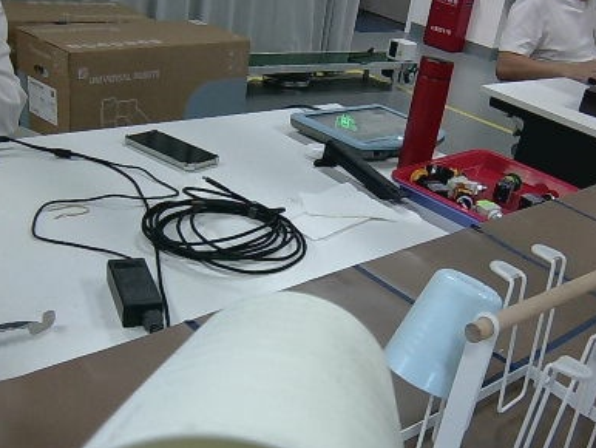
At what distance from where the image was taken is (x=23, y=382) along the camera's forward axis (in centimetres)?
60.6

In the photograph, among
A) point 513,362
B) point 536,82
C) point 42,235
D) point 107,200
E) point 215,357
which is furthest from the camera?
point 536,82

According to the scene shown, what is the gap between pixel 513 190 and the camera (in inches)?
51.53

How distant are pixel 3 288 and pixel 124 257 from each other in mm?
154

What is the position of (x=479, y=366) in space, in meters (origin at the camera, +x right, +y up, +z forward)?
(0.121, -0.095, 0.466)

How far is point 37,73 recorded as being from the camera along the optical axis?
2906 mm

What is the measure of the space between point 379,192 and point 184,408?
1.151 m

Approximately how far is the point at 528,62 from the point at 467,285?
7.118 ft

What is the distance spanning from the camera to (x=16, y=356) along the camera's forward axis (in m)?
0.751

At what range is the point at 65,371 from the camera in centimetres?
62.5

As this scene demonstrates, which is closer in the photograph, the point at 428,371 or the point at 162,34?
the point at 428,371

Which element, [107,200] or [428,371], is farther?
[107,200]

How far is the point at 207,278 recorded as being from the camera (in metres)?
0.937

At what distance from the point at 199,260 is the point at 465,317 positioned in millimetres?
520

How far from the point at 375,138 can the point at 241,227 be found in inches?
18.75

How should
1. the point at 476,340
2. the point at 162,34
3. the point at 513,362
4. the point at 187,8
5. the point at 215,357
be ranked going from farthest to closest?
the point at 187,8 > the point at 162,34 > the point at 513,362 > the point at 476,340 > the point at 215,357

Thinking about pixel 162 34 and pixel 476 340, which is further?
pixel 162 34

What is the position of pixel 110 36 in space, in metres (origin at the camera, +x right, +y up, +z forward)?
(-0.751, 0.754, 3.009)

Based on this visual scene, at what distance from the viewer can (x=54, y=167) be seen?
1.179m

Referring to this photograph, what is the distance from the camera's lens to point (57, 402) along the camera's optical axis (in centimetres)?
59.1

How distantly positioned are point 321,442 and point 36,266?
0.861m

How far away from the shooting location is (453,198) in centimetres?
123.5

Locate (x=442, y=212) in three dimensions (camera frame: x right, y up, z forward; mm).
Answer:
(244, 20, 1198)
